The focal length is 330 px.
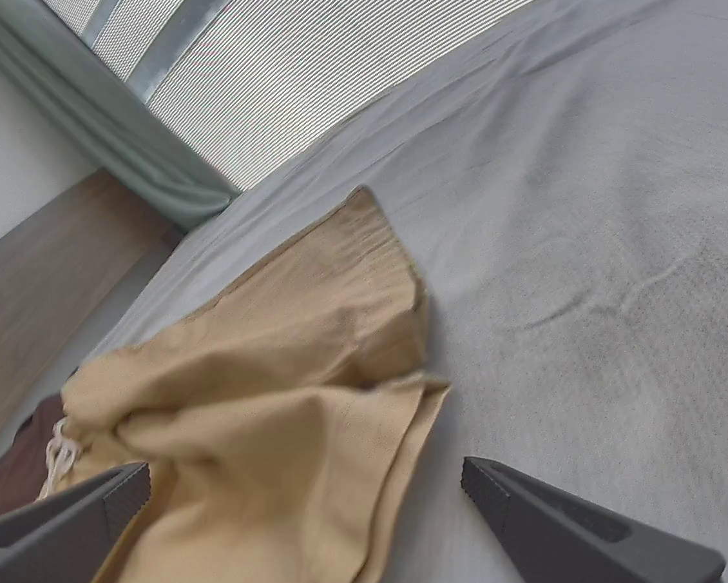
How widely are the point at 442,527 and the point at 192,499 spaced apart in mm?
127

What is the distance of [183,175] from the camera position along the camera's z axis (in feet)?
3.60

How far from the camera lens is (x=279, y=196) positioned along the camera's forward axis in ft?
2.02

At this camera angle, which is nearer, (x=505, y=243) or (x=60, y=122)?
(x=505, y=243)

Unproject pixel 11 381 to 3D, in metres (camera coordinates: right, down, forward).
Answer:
(-0.926, 0.242, 0.565)

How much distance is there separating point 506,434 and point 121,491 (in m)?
0.11

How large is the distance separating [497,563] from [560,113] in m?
0.26

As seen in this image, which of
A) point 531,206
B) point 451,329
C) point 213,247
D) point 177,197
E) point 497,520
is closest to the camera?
point 497,520

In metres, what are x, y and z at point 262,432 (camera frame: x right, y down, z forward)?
(-0.036, 0.052, 0.112)

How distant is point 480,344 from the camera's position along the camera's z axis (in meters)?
0.13

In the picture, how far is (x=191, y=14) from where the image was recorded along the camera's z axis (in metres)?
0.83

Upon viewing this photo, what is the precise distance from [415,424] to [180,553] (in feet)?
0.42

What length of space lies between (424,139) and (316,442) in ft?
1.07

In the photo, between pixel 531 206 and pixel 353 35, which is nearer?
pixel 531 206

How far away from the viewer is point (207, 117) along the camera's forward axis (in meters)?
1.04

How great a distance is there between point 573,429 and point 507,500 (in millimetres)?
33

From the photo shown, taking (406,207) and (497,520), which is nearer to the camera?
(497,520)

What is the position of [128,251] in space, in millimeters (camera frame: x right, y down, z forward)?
(-866, -157, 1043)

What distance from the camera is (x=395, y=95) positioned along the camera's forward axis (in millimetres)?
727

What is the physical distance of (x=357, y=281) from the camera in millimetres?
210

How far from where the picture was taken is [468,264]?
0.16m

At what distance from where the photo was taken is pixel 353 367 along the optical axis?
0.381 feet

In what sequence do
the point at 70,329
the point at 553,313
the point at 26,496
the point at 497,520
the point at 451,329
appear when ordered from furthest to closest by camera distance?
the point at 70,329, the point at 26,496, the point at 451,329, the point at 553,313, the point at 497,520
